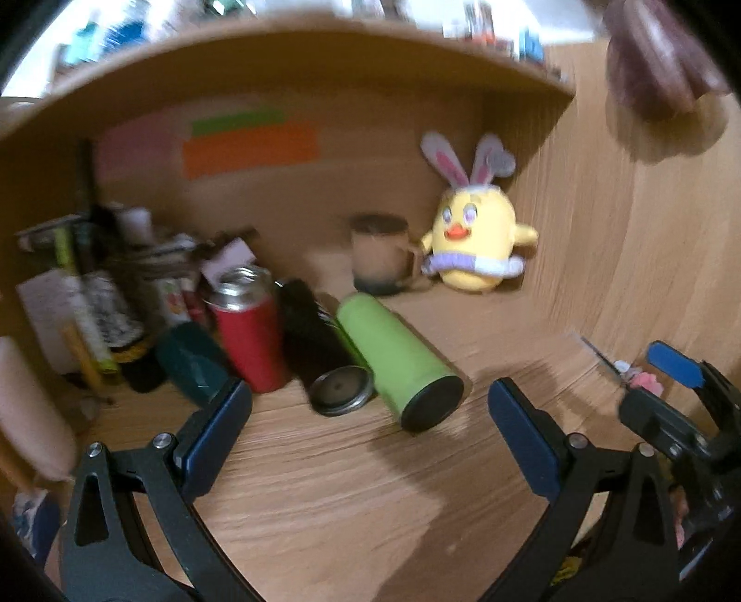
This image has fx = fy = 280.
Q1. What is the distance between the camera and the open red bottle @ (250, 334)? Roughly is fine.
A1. 24cm

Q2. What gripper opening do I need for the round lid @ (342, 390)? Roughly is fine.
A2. 6cm

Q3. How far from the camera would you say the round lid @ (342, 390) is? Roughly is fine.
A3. 26cm

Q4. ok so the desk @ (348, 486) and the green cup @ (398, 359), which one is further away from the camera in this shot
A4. the green cup

